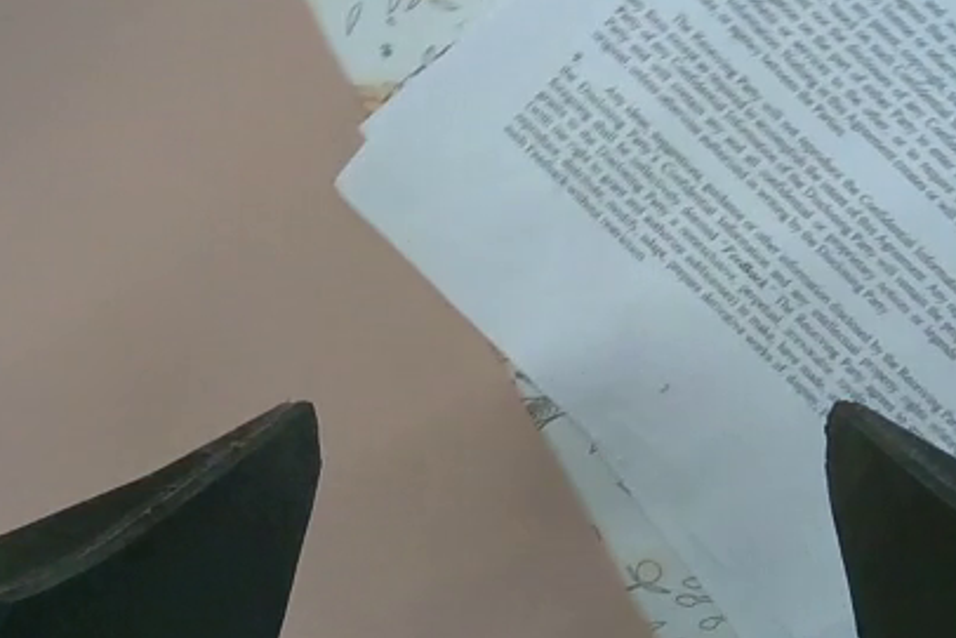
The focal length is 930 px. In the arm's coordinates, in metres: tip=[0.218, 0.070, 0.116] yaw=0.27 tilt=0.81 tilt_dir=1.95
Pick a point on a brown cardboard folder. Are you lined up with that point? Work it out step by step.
Brown cardboard folder: pixel (97, 253)
Going straight down, the gripper lands at: (618, 352)
Error right in the image: about -0.151 m
Error up in the image: about 0.027 m
Image right, in the arm's axes = (cos(yaw), sin(yaw)) = (cos(0.27), sin(0.27)) = (0.964, 0.267)
Image up, in the arm's axes = (-sin(yaw), cos(yaw)) = (-0.267, 0.964)
Move = error right * image right + error up * image up = -0.151 * (0.964, 0.267) + 0.027 * (-0.267, 0.964) = (-0.153, -0.014) m
Target = tip + move = (0.218, 0.070) + (-0.153, -0.014) = (0.065, 0.056) m
Distance to move = sqrt((-0.153)^2 + (-0.014)^2) = 0.154 m
Lined up (within 0.02 m)? 0.154 >= 0.02, so no
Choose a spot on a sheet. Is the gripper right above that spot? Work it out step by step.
Sheet: pixel (914, 109)
Going straight down, the gripper lands at: (618, 352)
Error right in the image: about 0.077 m
Error up in the image: about 0.065 m
Image right, in the arm's axes = (cos(yaw), sin(yaw)) = (cos(0.27), sin(0.27)) = (0.964, 0.267)
Image up, in the arm's axes = (-sin(yaw), cos(yaw)) = (-0.267, 0.964)
Move = error right * image right + error up * image up = 0.077 * (0.964, 0.267) + 0.065 * (-0.267, 0.964) = (0.057, 0.083) m
Target = tip + move = (0.218, 0.070) + (0.057, 0.083) = (0.275, 0.153) m
Distance to move = sqrt(0.057^2 + 0.083^2) = 0.101 m
Lined up (within 0.02 m)? 0.101 >= 0.02, so no
